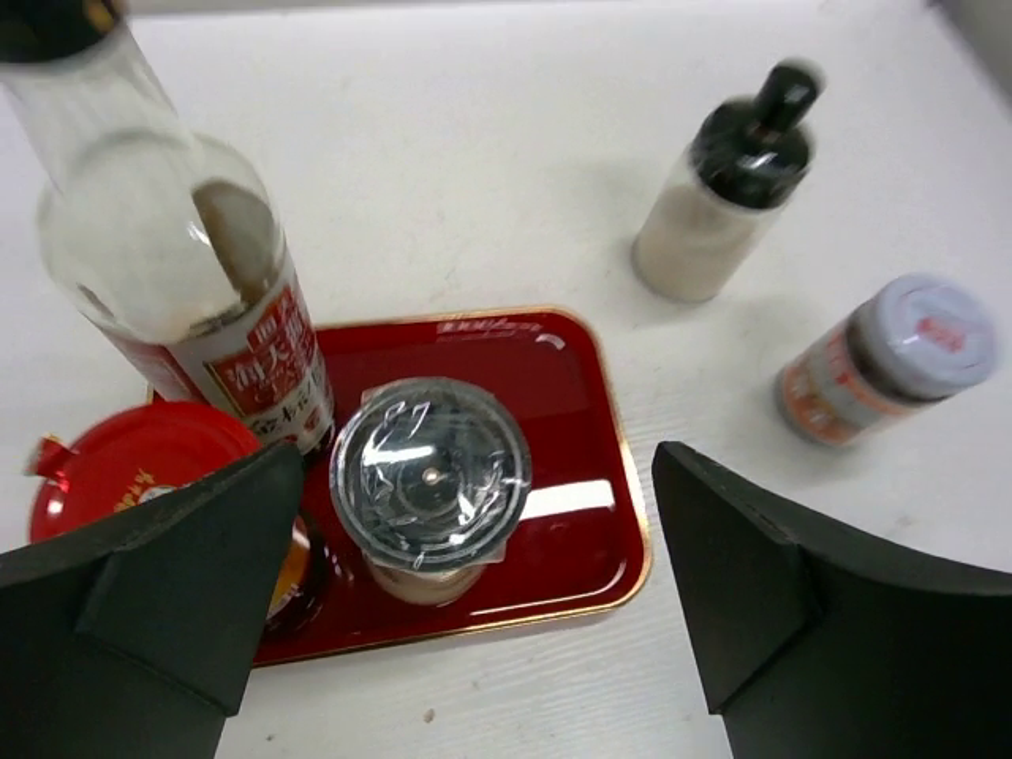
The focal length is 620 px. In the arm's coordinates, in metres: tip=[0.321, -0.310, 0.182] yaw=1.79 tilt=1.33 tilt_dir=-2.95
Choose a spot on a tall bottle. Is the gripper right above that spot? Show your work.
Tall bottle: at (747, 158)
Spot straight below the gripper: (460, 502)
Error right in the image ≈ 0.136 m
Error up in the image ≈ 0.179 m
Image right, in the arm's axes = (cos(yaw), sin(yaw)) = (cos(1.79), sin(1.79)) = (-0.217, 0.976)
Image up, in the arm's axes = (-sin(yaw), cos(yaw)) = (-0.976, -0.217)
Move = error right × image right + error up × image up = 0.136 × (-0.217, 0.976) + 0.179 × (-0.976, -0.217) = (-0.204, 0.094) m
New position = tip + move = (0.321, -0.310) + (-0.204, 0.094) = (0.117, -0.216) m
Distance to move = √((-0.204)² + 0.094²) = 0.225 m
Lined up (within 0.02 m)? 0.225 ≥ 0.02, so no
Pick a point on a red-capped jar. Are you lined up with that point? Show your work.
Red-capped jar: at (155, 449)
Spot straight below the gripper: (460, 502)
Error right in the image ≈ -0.090 m
Error up in the image ≈ 0.011 m
Image right, in the arm's axes = (cos(yaw), sin(yaw)) = (cos(1.79), sin(1.79)) = (-0.217, 0.976)
Image up, in the arm's axes = (-sin(yaw), cos(yaw)) = (-0.976, -0.217)
Move = error right × image right + error up × image up = -0.090 × (-0.217, 0.976) + 0.011 × (-0.976, -0.217) = (0.009, -0.090) m
New position = tip + move = (0.321, -0.310) + (0.009, -0.090) = (0.330, -0.400) m
Distance to move = √(0.009² + (-0.090)²) = 0.090 m
Lined up (within 0.02 m)? 0.090 ≥ 0.02, so no
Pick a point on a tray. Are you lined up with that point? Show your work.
Tray: at (577, 552)
Spot straight below the gripper: (460, 502)
Error right in the image ≈ 0.071 m
Error up in the image ≈ 0.011 m (measured parallel to the ground, though from here the point appears below the landing spot)
Image right, in the arm's axes = (cos(yaw), sin(yaw)) = (cos(1.79), sin(1.79)) = (-0.217, 0.976)
Image up, in the arm's axes = (-sin(yaw), cos(yaw)) = (-0.976, -0.217)
Move = error right × image right + error up × image up = 0.071 × (-0.217, 0.976) + 0.011 × (-0.976, -0.217) = (-0.026, 0.067) m
New position = tip + move = (0.321, -0.310) + (-0.026, 0.067) = (0.295, -0.243) m
Distance to move = √((-0.026)² + 0.067²) = 0.072 m
Lined up (within 0.02 m)? 0.072 ≥ 0.02, so no
